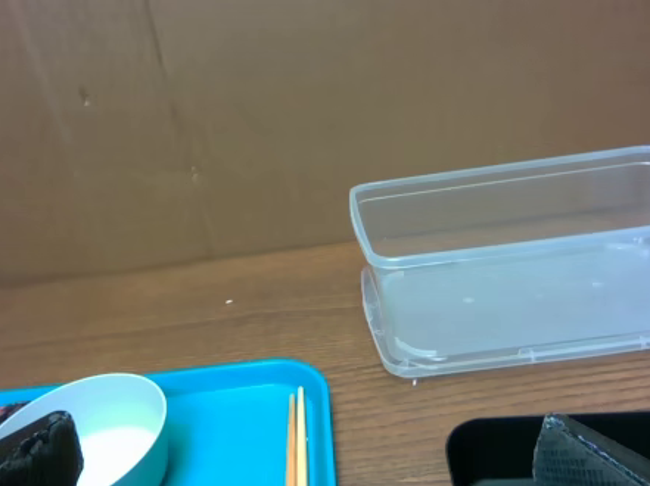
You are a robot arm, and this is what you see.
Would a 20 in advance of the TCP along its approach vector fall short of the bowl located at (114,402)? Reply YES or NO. NO.
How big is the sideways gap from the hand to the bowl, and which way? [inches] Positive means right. -5.7
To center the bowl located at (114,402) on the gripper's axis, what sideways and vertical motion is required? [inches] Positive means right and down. -5.7, 6.8
